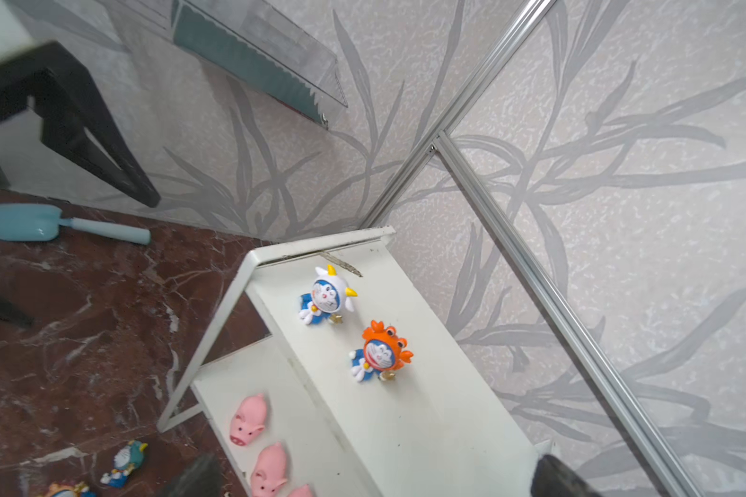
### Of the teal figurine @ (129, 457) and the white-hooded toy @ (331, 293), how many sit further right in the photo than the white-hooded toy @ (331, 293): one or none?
none

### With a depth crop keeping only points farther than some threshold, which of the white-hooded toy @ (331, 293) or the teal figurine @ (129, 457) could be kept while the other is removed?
the teal figurine

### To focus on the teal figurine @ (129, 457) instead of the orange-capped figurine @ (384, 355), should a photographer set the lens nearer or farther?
farther

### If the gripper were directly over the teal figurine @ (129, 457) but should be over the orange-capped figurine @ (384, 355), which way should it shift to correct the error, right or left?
right

